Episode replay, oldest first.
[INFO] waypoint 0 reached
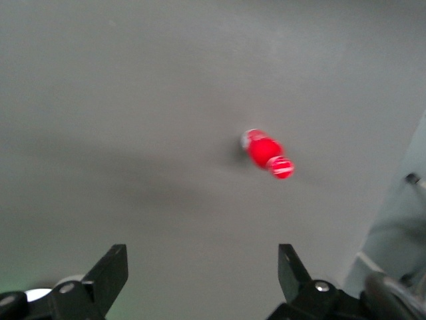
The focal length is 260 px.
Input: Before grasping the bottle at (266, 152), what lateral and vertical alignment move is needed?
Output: 8.6 centimetres right / 3.5 centimetres up
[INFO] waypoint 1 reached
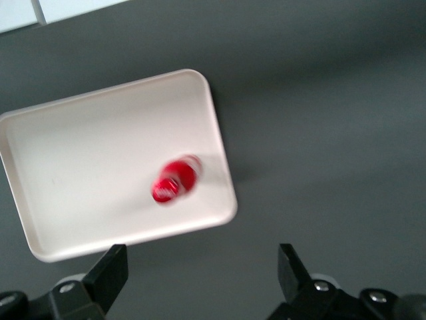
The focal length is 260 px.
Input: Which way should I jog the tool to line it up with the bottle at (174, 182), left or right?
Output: left
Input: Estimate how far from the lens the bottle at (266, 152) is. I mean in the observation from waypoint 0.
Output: 39.3 centimetres
